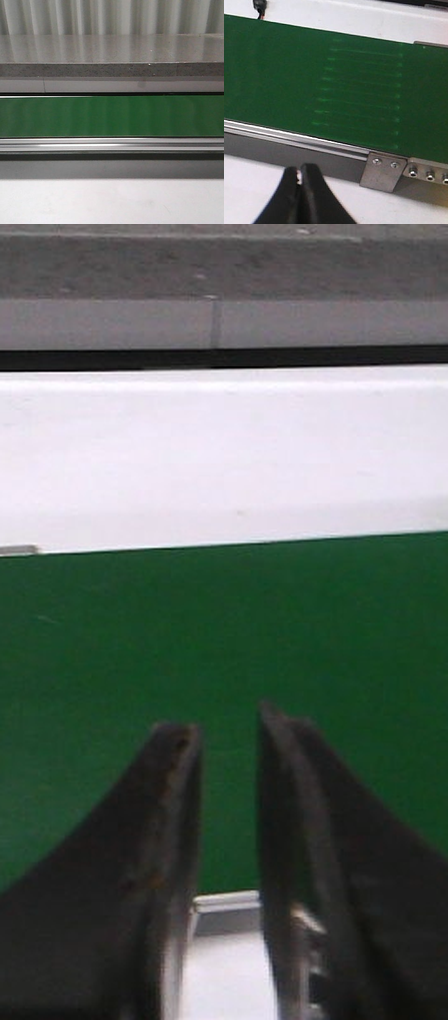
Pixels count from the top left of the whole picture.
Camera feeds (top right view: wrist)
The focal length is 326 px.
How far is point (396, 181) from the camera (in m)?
0.312
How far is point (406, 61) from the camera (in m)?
0.355
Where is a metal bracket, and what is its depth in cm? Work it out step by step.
Pixel: (384, 171)
Endpoints: (364, 168), (400, 176)
Span in the image = sqrt((400 - 364)**2 + (176 - 168)**2) = 37 px
True span ~ 3.3 cm
Distance = focal length * true span / span in the image = 326 * 3.3 / 37 = 29.1 cm
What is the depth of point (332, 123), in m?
0.308
